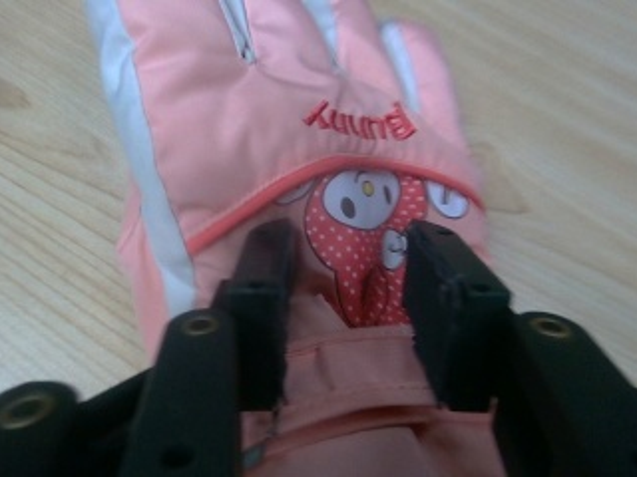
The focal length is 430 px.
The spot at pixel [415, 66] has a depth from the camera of 143 millimetres.
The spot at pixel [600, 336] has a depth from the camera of 136 millimetres.
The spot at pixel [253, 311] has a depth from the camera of 72 millimetres.
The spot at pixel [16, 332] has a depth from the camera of 119 millimetres.
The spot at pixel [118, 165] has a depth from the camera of 141 millimetres.
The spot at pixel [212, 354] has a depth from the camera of 62 millimetres.
